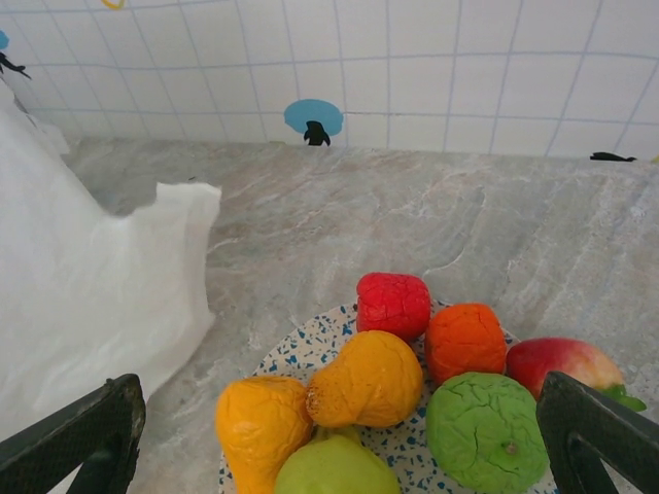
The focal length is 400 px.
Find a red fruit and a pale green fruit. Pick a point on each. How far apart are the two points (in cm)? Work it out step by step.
Red fruit: pixel (392, 303), depth ≈ 30.3 cm
Pale green fruit: pixel (332, 464), depth ≈ 22.2 cm
Difference in the image plane ≈ 9.1 cm
Depth difference = 30.3 - 22.2 = 8.1 cm
Distance = √(difference in the image plane² + depth difference²) = √(9.1² + 8.1²) = 12.2 cm
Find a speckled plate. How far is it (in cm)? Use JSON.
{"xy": [293, 350], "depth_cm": 34.4}
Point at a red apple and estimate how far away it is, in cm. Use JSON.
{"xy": [560, 362], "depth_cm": 25.0}
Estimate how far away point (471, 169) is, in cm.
49.8
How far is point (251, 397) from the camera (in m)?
0.25
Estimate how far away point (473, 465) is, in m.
0.22
